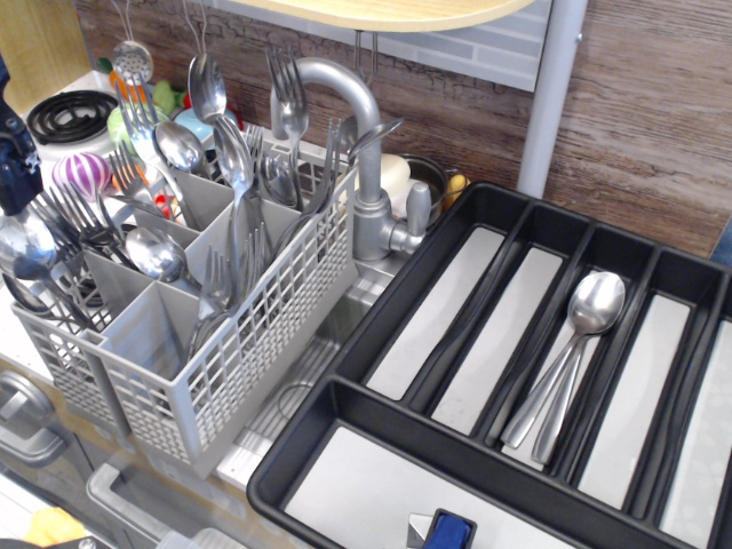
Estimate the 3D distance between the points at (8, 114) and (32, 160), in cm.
2.7
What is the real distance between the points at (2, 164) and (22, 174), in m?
0.018
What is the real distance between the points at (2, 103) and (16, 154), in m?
0.029
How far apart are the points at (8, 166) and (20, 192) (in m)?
0.033
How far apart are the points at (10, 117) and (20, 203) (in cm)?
5.6
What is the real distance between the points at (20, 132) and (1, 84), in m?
0.042
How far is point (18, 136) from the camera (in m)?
0.369
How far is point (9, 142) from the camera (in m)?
0.380
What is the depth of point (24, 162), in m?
0.382
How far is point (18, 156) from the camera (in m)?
0.384
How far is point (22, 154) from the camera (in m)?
0.382
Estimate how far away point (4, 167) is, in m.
0.382
